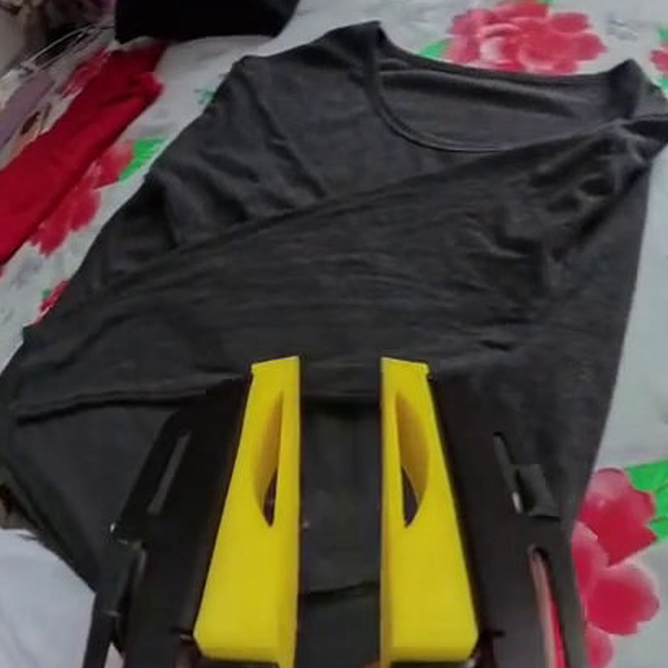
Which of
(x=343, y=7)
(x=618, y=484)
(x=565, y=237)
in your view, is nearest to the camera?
(x=618, y=484)

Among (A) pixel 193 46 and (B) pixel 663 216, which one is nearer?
(B) pixel 663 216

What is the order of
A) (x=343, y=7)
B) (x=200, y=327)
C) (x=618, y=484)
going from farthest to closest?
1. (x=343, y=7)
2. (x=200, y=327)
3. (x=618, y=484)

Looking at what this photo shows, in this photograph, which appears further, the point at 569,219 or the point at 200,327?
the point at 200,327

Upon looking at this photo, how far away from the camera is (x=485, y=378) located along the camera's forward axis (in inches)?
9.24

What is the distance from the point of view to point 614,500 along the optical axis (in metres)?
0.189

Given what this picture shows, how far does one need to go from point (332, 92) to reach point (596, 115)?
215mm

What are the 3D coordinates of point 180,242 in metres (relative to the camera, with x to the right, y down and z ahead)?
(-0.122, -0.074, 0.352)

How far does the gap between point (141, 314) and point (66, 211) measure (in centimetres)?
24.9

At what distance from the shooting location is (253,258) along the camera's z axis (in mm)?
320

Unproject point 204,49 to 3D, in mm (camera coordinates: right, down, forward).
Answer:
(-156, -357, 503)

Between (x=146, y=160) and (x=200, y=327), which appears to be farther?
(x=146, y=160)

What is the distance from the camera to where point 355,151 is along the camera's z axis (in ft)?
1.092

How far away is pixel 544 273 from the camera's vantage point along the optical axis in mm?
244

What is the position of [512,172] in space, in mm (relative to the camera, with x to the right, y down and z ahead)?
(115, -106, 278)

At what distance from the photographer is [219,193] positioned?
0.357 metres

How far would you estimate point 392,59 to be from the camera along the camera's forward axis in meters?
0.361

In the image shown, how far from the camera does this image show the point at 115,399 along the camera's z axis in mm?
319

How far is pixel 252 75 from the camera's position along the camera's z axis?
1.319ft

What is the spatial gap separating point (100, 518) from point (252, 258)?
0.708ft

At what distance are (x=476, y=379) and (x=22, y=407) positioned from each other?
0.381 metres

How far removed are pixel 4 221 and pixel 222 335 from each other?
0.444 meters

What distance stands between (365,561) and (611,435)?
13.9 centimetres
